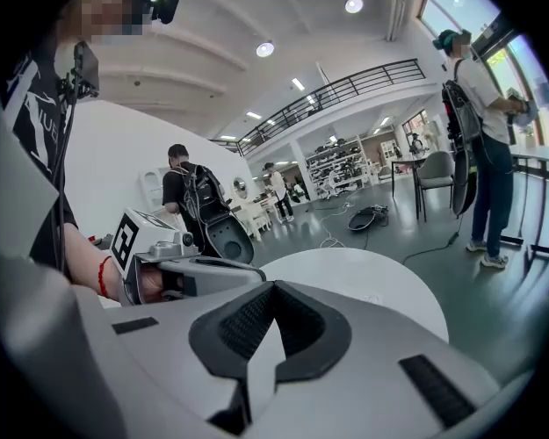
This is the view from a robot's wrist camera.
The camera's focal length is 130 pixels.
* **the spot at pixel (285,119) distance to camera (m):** 4.2
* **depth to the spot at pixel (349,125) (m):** 3.8
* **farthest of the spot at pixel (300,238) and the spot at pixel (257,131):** spot at pixel (257,131)
